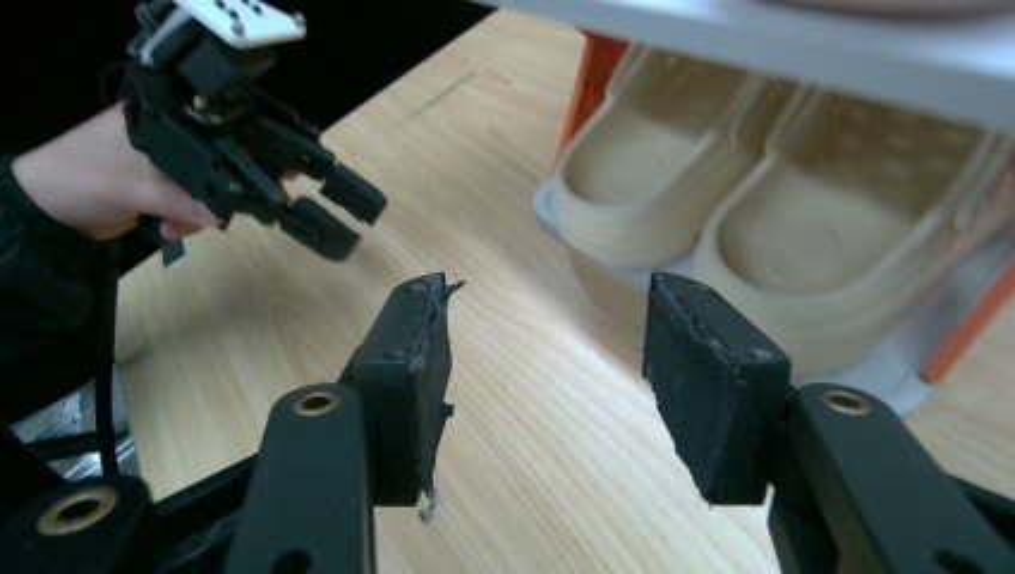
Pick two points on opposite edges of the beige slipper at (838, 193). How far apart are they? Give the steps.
Actual size ≈ 9.6 cm
Opposite edges: (774, 131), (932, 284)
Size in the image = √((932 - 774)² + (284 - 131)²) = 220 px
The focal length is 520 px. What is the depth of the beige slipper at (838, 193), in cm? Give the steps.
Depth = focal length × actual size / size in the image = 520 × 9.6 / 220 = 22.7 cm
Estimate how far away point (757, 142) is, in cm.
26.9
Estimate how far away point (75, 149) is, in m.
0.279
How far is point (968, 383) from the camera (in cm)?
22.6
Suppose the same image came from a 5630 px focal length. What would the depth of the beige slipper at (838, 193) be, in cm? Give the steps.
Depth = focal length × actual size / size in the image = 5630 × 9.6 / 220 = 245.7 cm
